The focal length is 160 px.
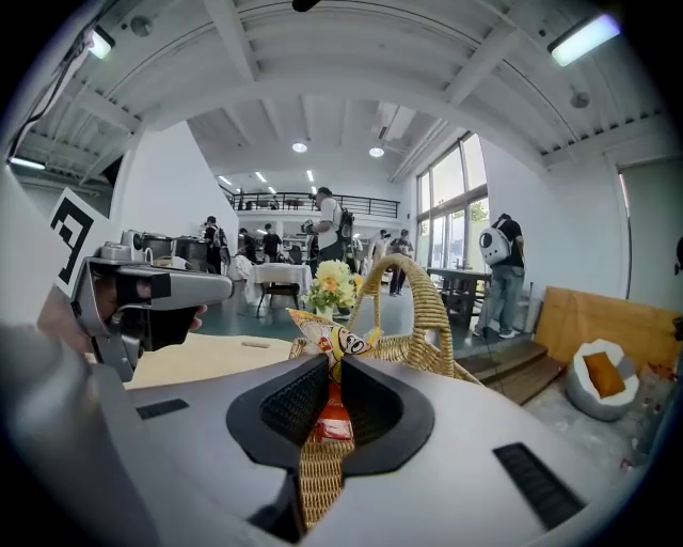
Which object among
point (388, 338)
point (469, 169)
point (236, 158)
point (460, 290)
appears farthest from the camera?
point (236, 158)

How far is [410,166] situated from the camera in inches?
190.61

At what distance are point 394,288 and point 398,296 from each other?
0.689ft

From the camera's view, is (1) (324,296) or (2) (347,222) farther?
(2) (347,222)

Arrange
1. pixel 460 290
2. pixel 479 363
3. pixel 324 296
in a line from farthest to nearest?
pixel 460 290 → pixel 479 363 → pixel 324 296

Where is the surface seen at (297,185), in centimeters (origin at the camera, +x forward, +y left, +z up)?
(593.3, 168.4, 360.6)

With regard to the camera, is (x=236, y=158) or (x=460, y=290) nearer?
(x=460, y=290)

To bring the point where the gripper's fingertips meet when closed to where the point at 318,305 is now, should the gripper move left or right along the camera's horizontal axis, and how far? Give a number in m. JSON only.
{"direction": "left", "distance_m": 0.048}

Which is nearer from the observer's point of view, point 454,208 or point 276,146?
point 454,208

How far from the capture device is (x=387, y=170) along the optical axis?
18.822ft

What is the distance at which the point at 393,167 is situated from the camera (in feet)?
18.569

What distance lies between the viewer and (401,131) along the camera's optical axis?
3754 mm

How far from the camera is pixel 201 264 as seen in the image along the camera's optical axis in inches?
88.78

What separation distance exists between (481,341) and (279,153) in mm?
7735

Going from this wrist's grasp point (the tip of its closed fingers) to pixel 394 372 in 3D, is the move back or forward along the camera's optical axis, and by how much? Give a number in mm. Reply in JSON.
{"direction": "back", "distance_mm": 34}

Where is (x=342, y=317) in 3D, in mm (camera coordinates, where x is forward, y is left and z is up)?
(2080, -40, -568)

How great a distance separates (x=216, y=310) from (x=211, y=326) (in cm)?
55.7

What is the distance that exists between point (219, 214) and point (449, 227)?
619.6 cm

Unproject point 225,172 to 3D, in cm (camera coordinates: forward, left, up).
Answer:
(521.0, 467.9, 422.5)

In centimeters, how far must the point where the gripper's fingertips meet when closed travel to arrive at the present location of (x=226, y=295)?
11.4

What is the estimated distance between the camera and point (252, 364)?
0.432m

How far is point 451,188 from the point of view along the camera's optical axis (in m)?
3.612

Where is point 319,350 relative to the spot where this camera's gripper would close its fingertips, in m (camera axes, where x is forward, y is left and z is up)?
(0.002, 0.007, -0.001)

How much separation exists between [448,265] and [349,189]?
4.623 metres

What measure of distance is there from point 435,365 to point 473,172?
15.560 feet

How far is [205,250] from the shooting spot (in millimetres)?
2434

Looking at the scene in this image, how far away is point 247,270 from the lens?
1.901m
